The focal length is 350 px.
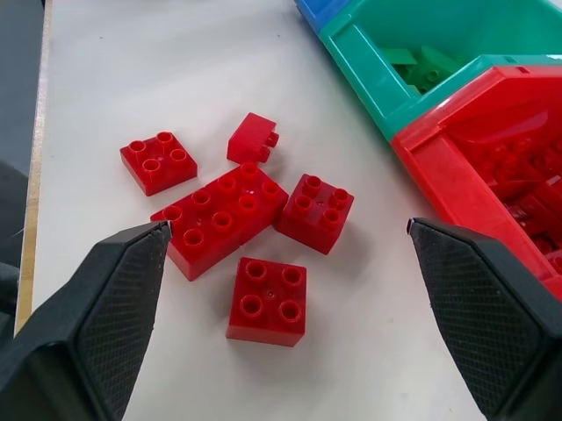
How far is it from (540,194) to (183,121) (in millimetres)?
230

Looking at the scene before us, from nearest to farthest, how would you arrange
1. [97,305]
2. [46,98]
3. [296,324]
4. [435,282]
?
[97,305]
[435,282]
[296,324]
[46,98]

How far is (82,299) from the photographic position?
0.199 ft

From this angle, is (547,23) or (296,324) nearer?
(296,324)

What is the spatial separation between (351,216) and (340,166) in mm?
38

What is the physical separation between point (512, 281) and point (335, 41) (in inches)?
9.20

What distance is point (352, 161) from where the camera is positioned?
0.763 ft

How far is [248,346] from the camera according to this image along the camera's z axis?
15.1 cm

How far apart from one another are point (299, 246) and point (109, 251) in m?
0.123

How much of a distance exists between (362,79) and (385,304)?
14.9 centimetres

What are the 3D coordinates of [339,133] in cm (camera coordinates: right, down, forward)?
(4.5, -5.4, 24.5)

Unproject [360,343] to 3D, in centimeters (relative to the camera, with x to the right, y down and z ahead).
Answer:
(4.0, 6.3, 16.4)

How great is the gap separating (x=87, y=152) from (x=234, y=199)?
0.305 ft

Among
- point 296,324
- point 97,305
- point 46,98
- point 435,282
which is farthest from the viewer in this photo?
point 46,98

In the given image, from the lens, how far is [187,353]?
144mm

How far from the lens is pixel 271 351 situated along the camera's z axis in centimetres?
15.2

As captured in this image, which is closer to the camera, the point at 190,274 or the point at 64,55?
the point at 190,274

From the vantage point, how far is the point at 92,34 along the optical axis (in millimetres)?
250

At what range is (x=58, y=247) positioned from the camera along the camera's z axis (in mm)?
157

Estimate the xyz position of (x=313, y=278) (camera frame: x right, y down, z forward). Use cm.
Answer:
(1.9, 3.5, 18.0)

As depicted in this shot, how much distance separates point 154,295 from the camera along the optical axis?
0.293 ft

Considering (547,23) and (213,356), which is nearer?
(213,356)

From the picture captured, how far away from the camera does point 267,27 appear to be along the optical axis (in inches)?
11.81
